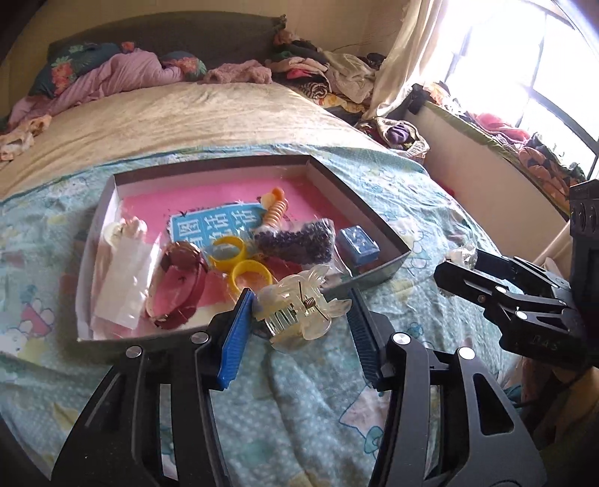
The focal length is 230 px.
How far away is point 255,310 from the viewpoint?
109mm

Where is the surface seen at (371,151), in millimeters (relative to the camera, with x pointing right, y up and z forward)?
(167, 201, 487)

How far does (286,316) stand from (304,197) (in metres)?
0.234

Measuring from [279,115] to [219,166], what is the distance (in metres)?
0.479

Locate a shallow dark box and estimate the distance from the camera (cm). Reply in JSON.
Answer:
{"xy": [210, 162], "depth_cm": 28.2}

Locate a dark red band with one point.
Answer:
(184, 277)

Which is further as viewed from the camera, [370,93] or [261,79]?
[370,93]

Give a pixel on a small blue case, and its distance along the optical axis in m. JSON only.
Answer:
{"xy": [358, 244], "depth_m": 0.228}

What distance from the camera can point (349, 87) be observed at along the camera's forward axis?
4.543ft

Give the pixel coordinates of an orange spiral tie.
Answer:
(275, 214)

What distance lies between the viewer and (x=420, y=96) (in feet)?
4.690

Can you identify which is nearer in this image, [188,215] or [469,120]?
[188,215]

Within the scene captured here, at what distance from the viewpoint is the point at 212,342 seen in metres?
0.073

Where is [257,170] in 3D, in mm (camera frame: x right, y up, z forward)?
(-61, 99, 321)

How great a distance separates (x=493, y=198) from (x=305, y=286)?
166.8 cm

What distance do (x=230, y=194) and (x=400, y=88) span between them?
1.702 m

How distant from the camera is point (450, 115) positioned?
4.190 feet

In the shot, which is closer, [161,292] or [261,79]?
[161,292]

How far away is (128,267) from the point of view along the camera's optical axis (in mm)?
137

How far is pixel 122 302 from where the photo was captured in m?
0.121

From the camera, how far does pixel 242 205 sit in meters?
0.272
